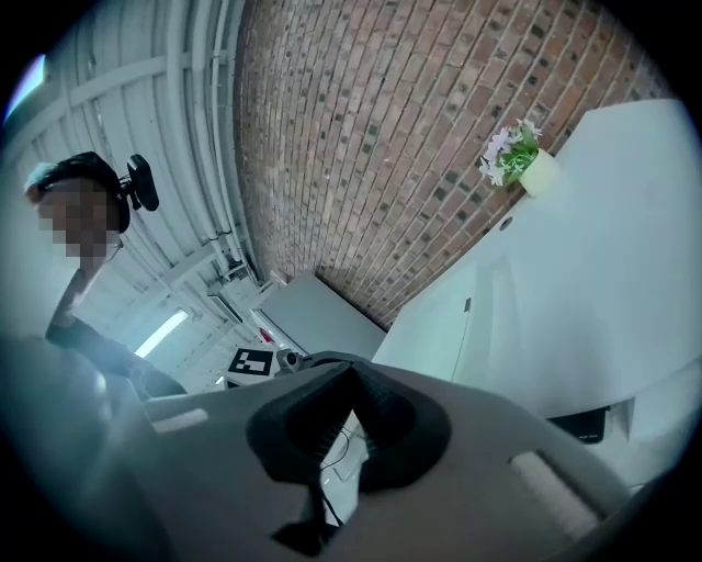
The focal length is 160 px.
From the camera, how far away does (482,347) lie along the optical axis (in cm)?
24.1

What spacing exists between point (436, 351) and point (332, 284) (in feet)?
3.583

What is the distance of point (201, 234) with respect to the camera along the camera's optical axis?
158.4 cm

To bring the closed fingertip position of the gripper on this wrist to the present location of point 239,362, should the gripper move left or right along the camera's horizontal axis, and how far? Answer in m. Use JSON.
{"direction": "left", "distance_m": 0.127}

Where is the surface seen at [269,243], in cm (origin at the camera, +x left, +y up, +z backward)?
(85.6, 38.8, -164.5)

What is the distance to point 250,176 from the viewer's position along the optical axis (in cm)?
113.4

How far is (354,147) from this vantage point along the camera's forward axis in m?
0.609

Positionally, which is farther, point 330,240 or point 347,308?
point 347,308

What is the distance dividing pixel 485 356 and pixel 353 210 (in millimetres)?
808

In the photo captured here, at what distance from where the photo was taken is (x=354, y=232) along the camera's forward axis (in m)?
0.916

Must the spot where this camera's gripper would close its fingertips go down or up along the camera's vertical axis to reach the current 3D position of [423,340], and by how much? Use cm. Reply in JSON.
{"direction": "down", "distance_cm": 13.9}

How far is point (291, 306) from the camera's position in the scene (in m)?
1.141

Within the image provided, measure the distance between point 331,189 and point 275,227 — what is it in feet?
2.615

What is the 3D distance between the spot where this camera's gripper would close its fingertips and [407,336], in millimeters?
594

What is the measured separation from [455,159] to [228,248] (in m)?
2.223

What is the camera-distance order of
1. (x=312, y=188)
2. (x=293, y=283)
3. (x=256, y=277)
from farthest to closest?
(x=256, y=277)
(x=293, y=283)
(x=312, y=188)

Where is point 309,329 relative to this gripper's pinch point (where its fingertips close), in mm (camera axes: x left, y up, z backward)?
(263, -293, -981)

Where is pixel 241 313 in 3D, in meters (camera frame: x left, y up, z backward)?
(1.983, -0.628, -2.707)

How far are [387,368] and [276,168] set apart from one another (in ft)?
4.119

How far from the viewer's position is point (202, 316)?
179.2 cm

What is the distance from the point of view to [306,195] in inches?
37.20

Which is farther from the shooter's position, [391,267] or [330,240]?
[330,240]

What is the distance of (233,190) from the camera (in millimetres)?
1331

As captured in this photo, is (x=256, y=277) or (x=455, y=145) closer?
(x=455, y=145)

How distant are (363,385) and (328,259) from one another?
3.795 feet

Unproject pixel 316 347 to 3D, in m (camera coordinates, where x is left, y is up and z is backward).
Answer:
(0.217, -0.449, -1.033)

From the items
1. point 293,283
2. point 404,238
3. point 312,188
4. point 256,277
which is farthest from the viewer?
point 256,277
